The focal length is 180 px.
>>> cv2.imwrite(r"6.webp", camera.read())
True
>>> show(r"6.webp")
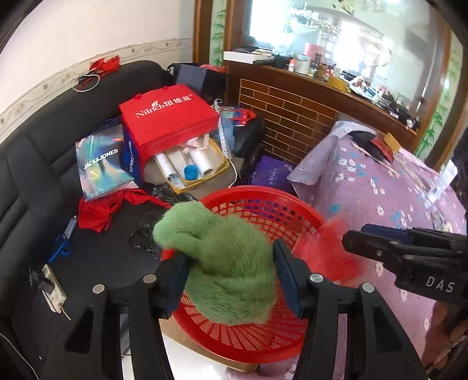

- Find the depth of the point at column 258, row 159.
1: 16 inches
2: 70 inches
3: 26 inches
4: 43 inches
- 4
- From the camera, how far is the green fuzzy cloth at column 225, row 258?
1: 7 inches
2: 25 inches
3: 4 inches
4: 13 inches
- 3
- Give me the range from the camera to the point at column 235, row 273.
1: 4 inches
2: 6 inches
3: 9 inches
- 1
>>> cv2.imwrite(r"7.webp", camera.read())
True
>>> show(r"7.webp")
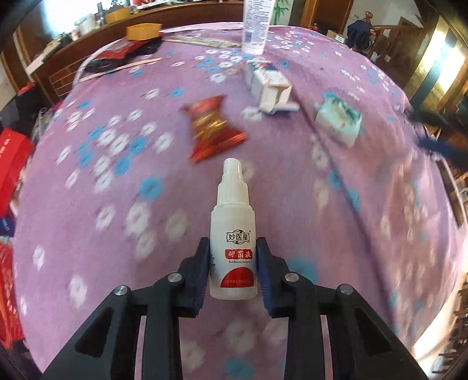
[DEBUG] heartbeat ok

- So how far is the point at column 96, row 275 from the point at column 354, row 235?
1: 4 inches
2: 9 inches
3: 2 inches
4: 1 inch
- 2
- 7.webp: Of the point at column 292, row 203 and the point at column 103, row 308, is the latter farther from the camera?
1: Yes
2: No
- 2
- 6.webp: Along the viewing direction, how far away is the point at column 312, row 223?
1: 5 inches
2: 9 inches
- 2
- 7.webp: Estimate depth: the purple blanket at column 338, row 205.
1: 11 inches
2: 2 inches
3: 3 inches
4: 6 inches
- 4
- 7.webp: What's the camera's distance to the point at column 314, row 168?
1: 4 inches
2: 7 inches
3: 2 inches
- 2
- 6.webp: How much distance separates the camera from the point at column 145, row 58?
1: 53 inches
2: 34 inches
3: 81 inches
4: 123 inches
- 2
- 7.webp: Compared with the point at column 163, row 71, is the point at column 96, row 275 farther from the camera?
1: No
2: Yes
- 1
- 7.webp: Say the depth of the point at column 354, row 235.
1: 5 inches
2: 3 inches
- 1
